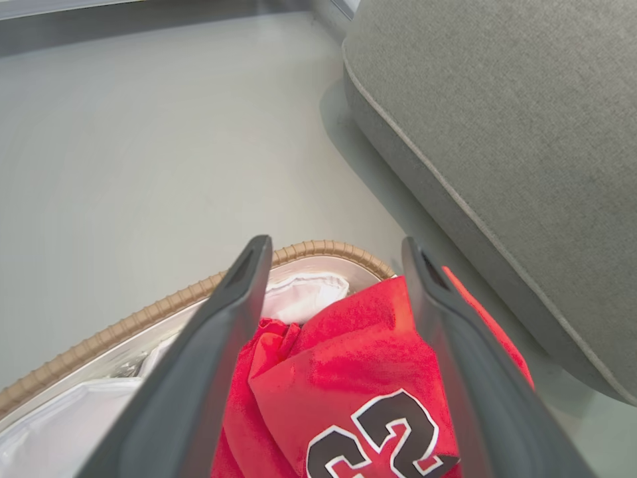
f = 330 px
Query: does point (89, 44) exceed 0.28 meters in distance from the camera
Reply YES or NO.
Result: YES
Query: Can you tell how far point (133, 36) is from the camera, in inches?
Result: 17.7 inches, roughly.
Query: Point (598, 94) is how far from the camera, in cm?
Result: Depth: 21.5 centimeters.
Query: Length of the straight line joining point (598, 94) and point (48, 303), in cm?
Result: The distance is about 48.4 centimeters.
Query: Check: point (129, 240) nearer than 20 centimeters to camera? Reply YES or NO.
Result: NO
